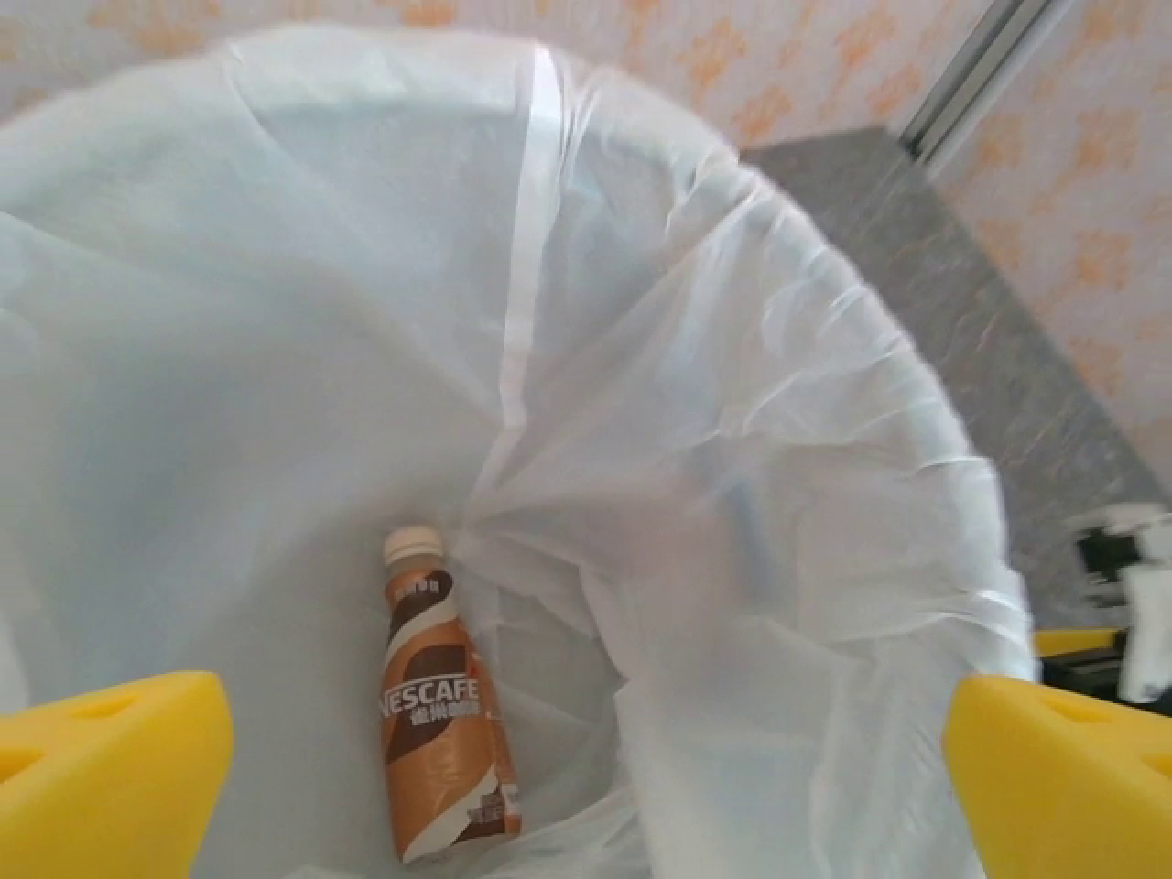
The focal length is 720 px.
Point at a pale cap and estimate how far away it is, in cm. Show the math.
Pixel: (414, 544)
Endpoints: (384, 548), (440, 538)
Size in pixels = sqrt((440 - 384)**2 + (548 - 538)**2) = 57 px
Physical size ~ 3.0 cm
Distance from the camera = focal length * physical size / size in pixels = 720 * 3.0 / 57 = 37.9 cm
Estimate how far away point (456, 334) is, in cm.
26.6
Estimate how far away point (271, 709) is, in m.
0.344
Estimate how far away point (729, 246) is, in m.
0.201
